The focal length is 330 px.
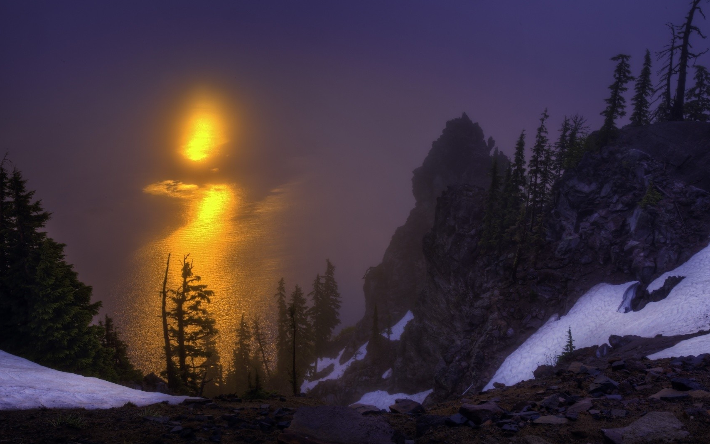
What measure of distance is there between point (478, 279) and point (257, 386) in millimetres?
27767

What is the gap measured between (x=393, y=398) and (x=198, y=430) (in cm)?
4162

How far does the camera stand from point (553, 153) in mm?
29162

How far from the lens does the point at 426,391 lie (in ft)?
133

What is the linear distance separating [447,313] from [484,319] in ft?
44.5

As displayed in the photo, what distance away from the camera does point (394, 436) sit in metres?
5.74

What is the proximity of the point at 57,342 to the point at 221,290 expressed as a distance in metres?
38.7

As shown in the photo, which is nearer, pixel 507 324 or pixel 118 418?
pixel 118 418

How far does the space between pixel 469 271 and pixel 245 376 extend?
34.1 meters

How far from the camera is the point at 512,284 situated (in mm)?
28786

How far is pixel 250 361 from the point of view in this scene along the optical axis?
1881 inches

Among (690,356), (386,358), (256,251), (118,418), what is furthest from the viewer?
(256,251)

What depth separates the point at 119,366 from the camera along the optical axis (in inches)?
921

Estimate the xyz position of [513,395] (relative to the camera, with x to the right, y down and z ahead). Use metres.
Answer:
(4.68, 5.12, 9.45)

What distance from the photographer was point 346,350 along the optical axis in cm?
6248

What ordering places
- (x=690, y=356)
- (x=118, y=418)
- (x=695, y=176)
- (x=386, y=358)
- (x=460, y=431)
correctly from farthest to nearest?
(x=386, y=358), (x=695, y=176), (x=690, y=356), (x=118, y=418), (x=460, y=431)

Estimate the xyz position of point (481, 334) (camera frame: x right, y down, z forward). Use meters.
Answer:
(10.55, 9.31, 26.69)

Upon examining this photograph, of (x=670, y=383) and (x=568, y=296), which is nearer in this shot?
(x=670, y=383)

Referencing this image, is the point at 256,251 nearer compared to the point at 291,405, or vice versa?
the point at 291,405

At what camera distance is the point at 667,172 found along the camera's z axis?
25567 millimetres

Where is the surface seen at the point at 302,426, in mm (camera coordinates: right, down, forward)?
(-975, 3813, 6076)

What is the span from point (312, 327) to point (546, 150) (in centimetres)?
4630

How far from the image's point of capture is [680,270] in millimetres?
19050
